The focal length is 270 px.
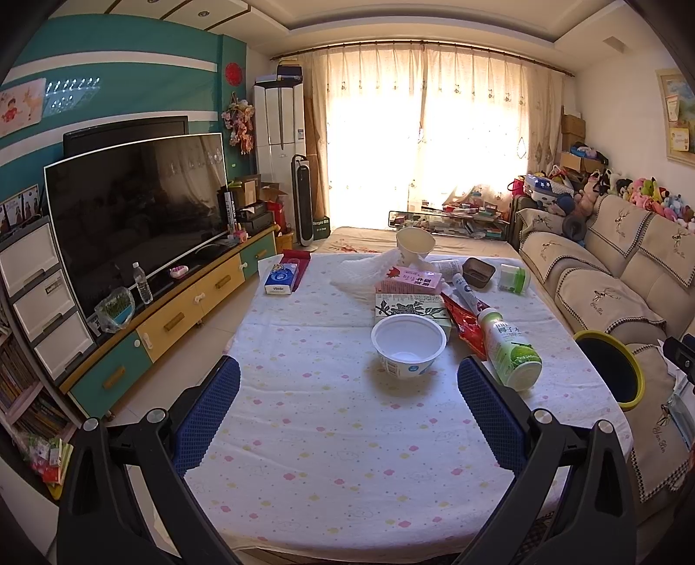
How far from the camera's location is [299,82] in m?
2.109

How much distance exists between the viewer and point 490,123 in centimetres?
215.4

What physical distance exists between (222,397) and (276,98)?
2861 mm

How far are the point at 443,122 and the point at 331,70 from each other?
137.8cm

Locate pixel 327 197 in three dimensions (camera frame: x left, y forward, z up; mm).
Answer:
(204, 2939, 1022)

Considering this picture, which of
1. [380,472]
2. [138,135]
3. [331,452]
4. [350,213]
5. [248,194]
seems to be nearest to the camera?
[380,472]

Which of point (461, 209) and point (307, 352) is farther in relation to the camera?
point (461, 209)

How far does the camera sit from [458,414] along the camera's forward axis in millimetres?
270

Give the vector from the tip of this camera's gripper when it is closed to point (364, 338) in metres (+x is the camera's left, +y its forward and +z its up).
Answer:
(-0.029, 0.271, -0.044)

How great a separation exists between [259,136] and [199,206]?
41.57 inches

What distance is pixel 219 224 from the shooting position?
196.9 centimetres

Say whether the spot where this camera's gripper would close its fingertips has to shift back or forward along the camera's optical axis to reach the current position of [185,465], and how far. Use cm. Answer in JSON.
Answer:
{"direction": "back", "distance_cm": 7.5}

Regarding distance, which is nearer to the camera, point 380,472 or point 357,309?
point 380,472

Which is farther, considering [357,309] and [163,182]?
[163,182]

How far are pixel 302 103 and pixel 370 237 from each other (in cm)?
157.3

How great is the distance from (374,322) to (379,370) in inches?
4.26

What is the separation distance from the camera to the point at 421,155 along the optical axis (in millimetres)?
2578

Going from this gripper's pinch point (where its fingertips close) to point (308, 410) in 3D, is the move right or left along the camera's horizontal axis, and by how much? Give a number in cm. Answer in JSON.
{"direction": "left", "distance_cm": 4.3}

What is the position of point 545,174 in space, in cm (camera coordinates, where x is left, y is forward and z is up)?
(-217.5, 211.0, 122.3)

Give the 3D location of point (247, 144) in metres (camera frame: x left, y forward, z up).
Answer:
(0.939, 2.176, 1.358)

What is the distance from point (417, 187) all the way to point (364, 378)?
284.2 centimetres

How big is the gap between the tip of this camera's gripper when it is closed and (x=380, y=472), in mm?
177

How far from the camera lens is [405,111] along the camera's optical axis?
237.0 centimetres

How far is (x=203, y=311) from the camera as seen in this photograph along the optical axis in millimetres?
1540

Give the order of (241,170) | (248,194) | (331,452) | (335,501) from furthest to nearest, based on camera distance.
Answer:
(241,170) > (248,194) > (331,452) > (335,501)

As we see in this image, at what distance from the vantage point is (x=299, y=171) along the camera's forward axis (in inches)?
92.59

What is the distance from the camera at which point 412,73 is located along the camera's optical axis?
210.6 cm
